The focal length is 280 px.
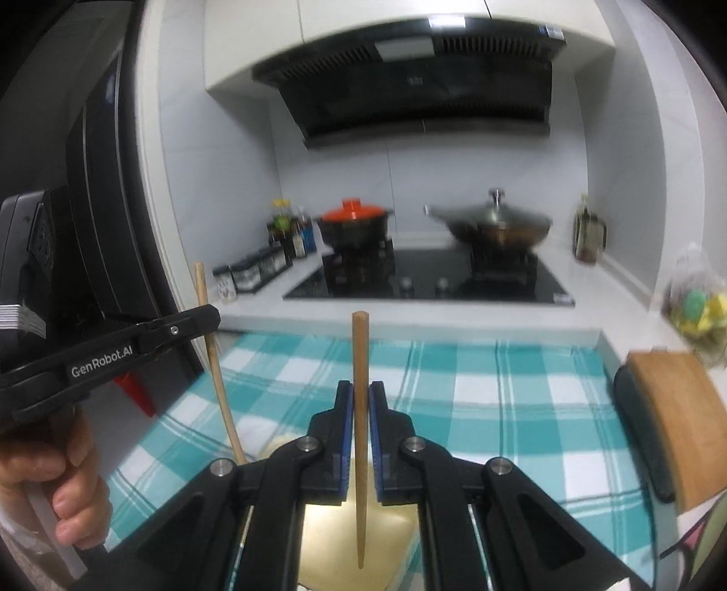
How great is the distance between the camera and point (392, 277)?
0.760 meters

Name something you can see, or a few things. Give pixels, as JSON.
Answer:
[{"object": "wooden cutting board", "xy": [672, 404]}]

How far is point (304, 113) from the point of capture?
2.473ft

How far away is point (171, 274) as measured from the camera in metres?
0.630

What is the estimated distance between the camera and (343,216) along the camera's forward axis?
2.423 ft

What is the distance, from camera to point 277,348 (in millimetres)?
622

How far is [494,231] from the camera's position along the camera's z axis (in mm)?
570

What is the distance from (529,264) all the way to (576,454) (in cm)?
51.1

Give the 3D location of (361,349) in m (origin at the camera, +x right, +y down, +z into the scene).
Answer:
(0.001, 0.014, 0.113)

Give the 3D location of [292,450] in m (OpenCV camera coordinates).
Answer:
(-0.020, 0.041, 0.076)

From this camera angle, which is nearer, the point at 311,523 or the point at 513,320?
the point at 311,523

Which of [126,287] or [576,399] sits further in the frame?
[126,287]

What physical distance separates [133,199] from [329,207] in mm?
749

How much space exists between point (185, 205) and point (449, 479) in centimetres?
85.3

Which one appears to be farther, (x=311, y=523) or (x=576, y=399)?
(x=576, y=399)

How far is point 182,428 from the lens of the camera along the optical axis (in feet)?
1.374

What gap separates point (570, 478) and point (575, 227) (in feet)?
3.015

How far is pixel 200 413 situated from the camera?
1.496ft
